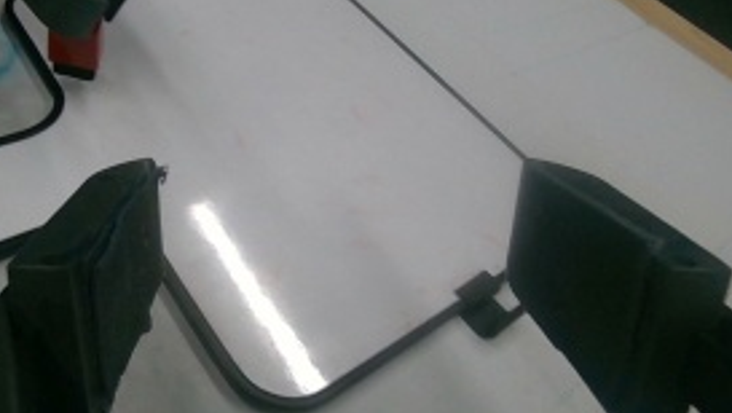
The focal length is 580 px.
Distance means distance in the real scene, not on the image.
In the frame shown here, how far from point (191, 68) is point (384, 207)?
95 mm

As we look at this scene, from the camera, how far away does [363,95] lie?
24.9cm

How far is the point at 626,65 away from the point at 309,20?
19.2 centimetres

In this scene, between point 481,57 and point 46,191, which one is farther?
point 481,57

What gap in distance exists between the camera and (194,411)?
148mm

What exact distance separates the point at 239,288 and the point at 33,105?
0.333ft

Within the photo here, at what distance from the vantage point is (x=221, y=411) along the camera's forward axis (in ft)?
0.49

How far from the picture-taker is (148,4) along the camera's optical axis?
242mm

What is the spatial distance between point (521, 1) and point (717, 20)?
1466 millimetres

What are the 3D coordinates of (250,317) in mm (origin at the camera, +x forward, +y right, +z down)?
(167, -33, 32)

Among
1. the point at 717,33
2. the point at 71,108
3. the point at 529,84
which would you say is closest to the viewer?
the point at 71,108

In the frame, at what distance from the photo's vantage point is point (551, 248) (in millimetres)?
95

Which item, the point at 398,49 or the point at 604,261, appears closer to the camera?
the point at 604,261

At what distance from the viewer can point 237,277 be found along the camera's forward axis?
0.569 feet

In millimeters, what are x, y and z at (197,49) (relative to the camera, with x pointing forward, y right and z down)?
(232, -70, -65)

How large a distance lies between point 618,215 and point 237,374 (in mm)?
108

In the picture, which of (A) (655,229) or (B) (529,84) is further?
(B) (529,84)

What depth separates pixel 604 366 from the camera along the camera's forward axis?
0.277 ft

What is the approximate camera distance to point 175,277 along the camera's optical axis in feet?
0.55

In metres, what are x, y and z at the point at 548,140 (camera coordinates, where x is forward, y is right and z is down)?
(0.280, 0.083, -0.031)

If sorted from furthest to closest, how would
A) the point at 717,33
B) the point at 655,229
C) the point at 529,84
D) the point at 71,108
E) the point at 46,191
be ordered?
the point at 717,33 > the point at 529,84 > the point at 71,108 > the point at 46,191 > the point at 655,229

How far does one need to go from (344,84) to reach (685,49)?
0.26 m

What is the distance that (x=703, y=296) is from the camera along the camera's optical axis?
0.07 m
